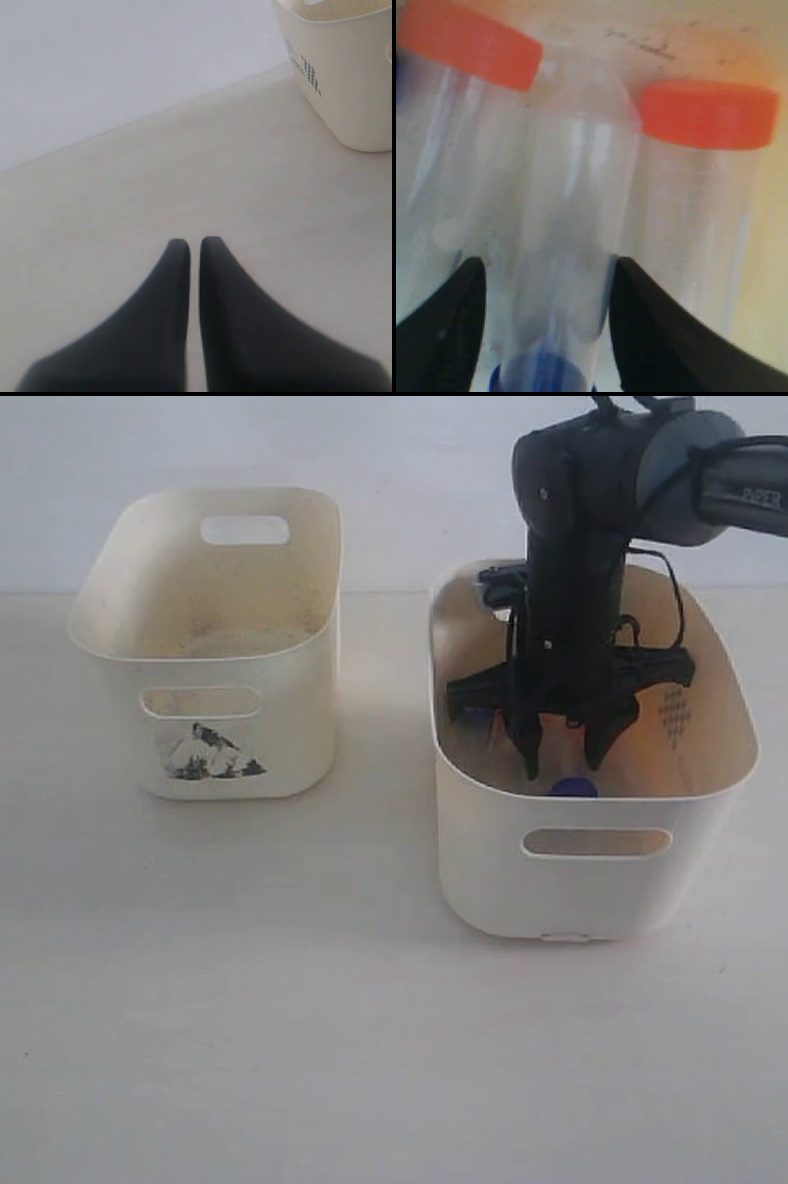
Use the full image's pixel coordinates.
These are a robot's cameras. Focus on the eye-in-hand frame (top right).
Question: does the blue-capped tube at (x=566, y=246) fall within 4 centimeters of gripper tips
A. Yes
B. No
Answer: A

